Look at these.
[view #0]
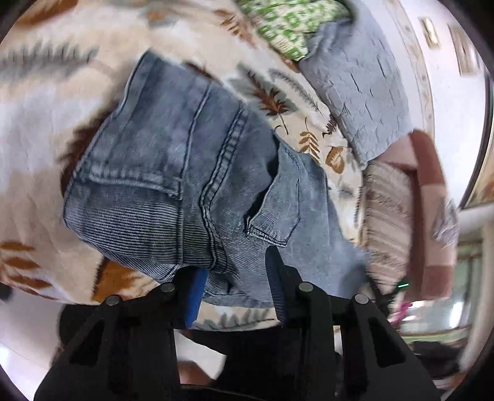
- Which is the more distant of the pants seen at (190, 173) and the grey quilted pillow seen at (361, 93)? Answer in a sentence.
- I think the grey quilted pillow.
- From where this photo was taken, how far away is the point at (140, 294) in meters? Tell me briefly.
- Maybe 0.134 m.
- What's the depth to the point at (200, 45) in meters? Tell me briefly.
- Estimated at 0.197 m.
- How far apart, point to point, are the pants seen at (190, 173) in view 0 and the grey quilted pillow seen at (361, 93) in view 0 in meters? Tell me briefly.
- Best guess: 0.631 m.
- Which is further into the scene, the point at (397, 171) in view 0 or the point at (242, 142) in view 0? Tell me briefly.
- Farther: the point at (397, 171) in view 0
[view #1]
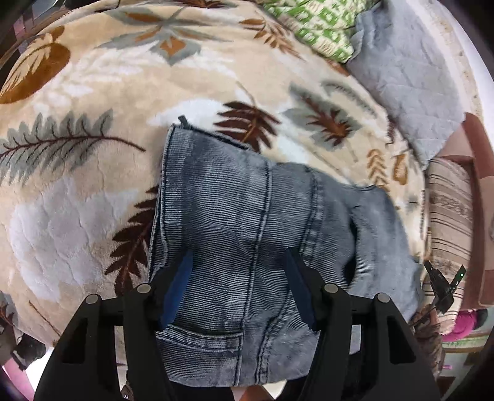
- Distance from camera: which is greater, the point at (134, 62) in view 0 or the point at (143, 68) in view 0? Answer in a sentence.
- The farther one is the point at (134, 62) in view 0.
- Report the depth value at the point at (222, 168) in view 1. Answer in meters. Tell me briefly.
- Maybe 0.112 m.
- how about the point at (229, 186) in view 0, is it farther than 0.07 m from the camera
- Yep
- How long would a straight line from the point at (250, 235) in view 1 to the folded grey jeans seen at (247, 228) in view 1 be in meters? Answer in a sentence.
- The distance is about 0.005 m.
